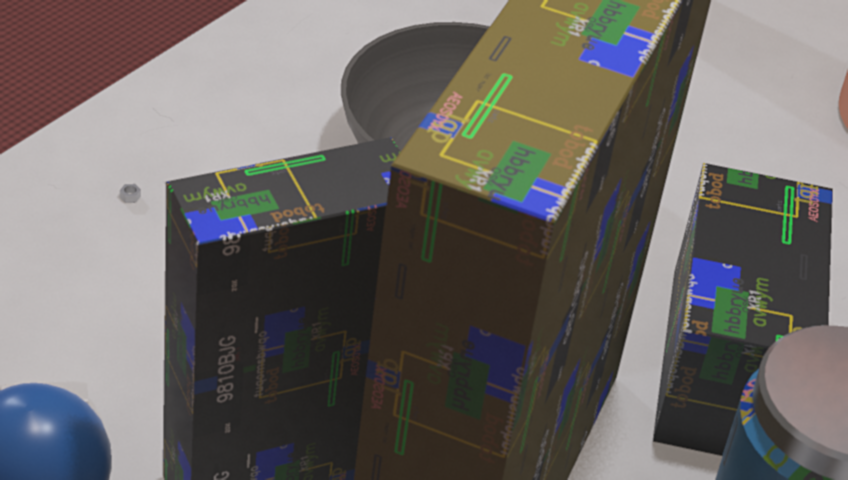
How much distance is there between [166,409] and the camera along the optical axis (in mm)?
788

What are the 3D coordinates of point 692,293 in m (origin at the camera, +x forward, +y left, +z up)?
(0.837, -0.123, -0.024)

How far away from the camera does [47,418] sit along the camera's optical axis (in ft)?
2.48

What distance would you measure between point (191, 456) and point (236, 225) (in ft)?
0.40

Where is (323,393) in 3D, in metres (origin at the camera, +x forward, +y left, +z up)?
(0.770, 0.042, -0.064)

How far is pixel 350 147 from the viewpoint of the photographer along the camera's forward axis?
0.73m

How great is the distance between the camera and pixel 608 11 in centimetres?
65.6

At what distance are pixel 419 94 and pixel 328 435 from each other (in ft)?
0.96

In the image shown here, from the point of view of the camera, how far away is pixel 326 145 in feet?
3.31

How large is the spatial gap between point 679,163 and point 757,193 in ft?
0.45

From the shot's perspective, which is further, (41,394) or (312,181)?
(41,394)

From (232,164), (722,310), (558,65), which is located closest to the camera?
(558,65)

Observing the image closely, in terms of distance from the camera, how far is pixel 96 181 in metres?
0.97

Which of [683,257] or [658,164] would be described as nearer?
[658,164]

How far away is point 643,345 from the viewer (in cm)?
91.8

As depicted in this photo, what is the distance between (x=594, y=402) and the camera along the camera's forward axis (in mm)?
843

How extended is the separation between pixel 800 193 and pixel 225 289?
0.33m
